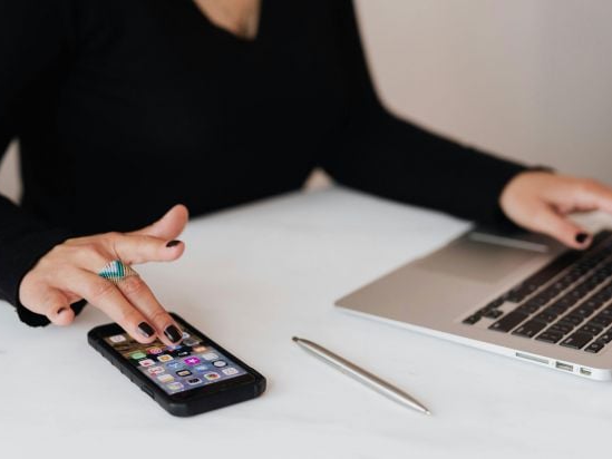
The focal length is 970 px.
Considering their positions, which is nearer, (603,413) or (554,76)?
(603,413)

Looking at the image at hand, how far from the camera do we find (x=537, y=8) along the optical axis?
240 centimetres

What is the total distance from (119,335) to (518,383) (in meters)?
0.32

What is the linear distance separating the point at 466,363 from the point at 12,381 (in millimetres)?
352

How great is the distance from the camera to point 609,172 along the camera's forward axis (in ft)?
8.84

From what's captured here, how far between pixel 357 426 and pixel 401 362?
0.36 feet

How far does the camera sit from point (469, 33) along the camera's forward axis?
91.3 inches

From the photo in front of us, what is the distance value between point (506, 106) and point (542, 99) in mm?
109

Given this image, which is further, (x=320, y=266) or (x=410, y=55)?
(x=410, y=55)

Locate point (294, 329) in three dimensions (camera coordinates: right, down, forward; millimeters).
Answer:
(-10, 86, 842)

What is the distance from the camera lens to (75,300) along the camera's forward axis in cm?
82

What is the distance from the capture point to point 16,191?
1452mm

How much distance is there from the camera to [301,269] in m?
0.99

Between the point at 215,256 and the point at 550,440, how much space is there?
46 centimetres

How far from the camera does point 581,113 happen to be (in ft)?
8.47

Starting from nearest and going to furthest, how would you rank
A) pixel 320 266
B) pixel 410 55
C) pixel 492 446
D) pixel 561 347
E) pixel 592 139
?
pixel 492 446 → pixel 561 347 → pixel 320 266 → pixel 410 55 → pixel 592 139

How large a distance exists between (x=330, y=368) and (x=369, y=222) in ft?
1.30

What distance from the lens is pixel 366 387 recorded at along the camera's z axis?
0.73m

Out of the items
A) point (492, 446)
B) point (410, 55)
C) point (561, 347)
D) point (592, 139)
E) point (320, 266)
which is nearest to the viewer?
point (492, 446)

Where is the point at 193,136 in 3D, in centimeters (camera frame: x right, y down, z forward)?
(-13, -11, 115)

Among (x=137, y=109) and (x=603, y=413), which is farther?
(x=137, y=109)

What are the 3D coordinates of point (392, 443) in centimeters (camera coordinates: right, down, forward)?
(6, 14, 65)

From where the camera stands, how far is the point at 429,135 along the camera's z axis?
128 centimetres
